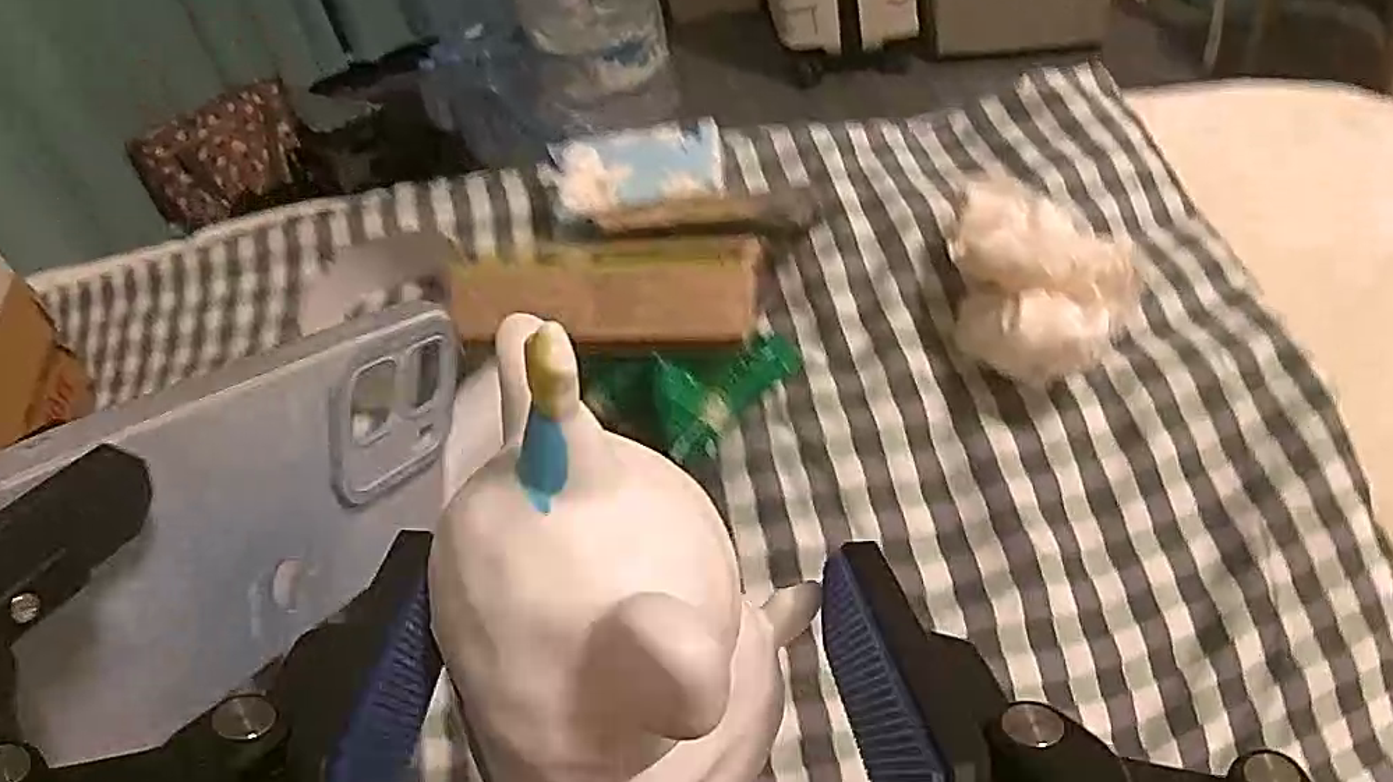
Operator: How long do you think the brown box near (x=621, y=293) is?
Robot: 9.7 centimetres
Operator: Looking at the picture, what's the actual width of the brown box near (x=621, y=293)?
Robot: 3.3 centimetres
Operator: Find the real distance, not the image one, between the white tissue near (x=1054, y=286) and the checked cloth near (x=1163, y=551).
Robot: 9.0 centimetres
